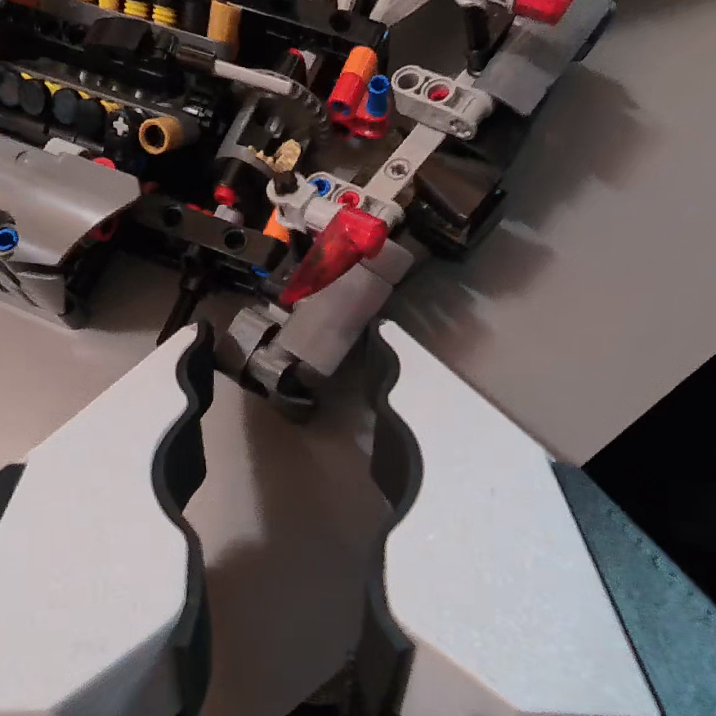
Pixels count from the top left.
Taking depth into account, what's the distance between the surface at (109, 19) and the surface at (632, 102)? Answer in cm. Just about 14.1 cm.
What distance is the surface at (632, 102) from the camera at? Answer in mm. 197 mm, roughly.
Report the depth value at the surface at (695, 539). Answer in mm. Close to 218 mm.
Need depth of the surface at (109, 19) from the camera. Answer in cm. It's about 15.5 cm away.
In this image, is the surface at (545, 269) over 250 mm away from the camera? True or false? false
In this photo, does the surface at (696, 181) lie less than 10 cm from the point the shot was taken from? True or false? false
